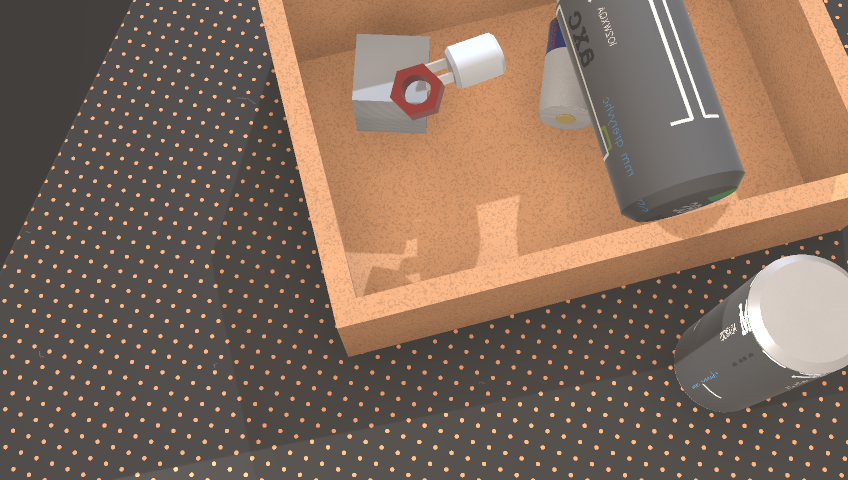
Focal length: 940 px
Guess how far the point at x=324, y=227 is from the lens. -> 47.7 cm
Less than 90 cm from the camera: is that where the block located at x=381, y=78 is? -> yes
Give me the range from the camera to the plug located at x=470, y=62. -> 51.8 cm
Distance between the nut located at x=410, y=78 and the block located at x=381, y=78 please -> 2.7 cm
Estimate the camera's range to the nut located at x=410, y=78. -> 51.5 cm
Between the can located at x=767, y=335 and the point at x=267, y=128, what's closest to the camera? -> the can located at x=767, y=335
Let me know the depth of the point at x=543, y=0. -> 59.2 cm
Find which of the point at x=352, y=201 and the point at x=736, y=203 lies farther from the camera. -> the point at x=352, y=201
